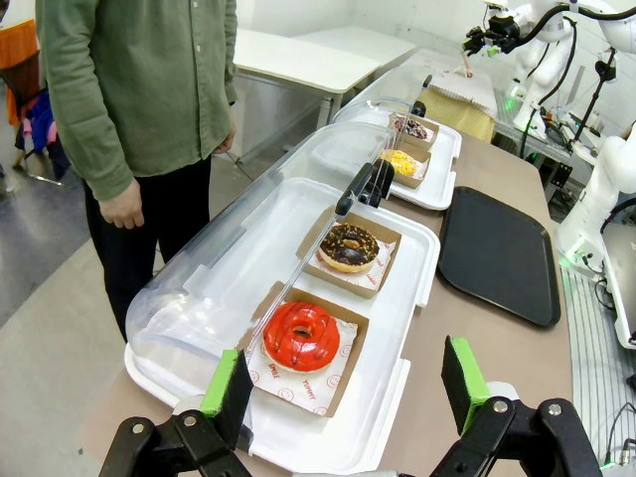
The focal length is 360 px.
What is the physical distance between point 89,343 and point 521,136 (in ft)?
7.12

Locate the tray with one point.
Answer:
(497, 253)

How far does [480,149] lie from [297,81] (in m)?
0.65

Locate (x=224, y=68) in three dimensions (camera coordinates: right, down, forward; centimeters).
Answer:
(-20.3, -37.9, 69.8)

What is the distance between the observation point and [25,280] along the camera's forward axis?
1260 mm

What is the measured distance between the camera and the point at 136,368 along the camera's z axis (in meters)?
0.36

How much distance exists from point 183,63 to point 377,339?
1.895 ft

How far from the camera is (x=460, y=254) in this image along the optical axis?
62.4cm

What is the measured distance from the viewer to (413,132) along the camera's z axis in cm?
91.1

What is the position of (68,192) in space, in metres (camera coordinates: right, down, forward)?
(-1.437, -0.297, 1.712)

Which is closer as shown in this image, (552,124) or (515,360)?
(515,360)

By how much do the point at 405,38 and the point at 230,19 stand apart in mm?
2399

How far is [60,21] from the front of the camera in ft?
1.18

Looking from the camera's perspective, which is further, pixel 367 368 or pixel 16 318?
pixel 16 318

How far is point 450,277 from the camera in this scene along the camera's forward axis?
0.57 metres

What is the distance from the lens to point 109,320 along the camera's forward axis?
1247mm

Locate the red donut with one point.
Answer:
(299, 336)

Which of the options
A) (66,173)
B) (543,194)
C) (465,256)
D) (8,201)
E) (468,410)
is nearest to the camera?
(468,410)

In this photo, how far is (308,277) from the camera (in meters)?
0.52

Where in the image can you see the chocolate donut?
(348,245)
